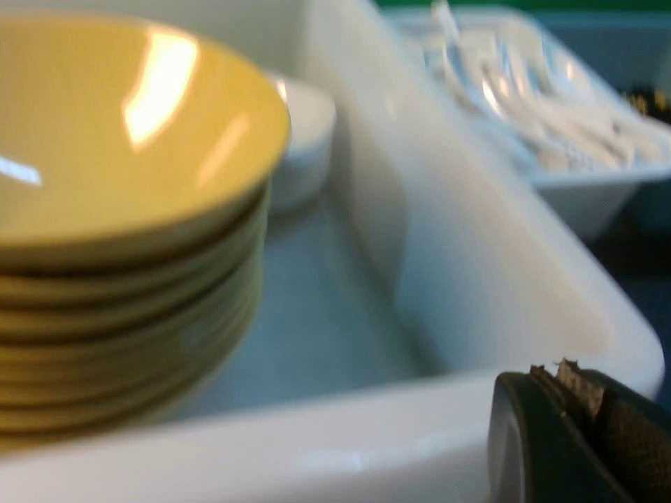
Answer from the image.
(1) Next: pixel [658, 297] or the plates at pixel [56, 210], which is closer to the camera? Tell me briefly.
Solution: The plates at pixel [56, 210], by the look of it.
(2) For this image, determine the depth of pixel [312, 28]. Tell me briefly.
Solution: 60 cm from the camera.
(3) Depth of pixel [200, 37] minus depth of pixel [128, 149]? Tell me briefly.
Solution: Roughly 23 cm farther from the camera.
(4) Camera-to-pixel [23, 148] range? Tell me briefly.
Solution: Depth: 35 cm.
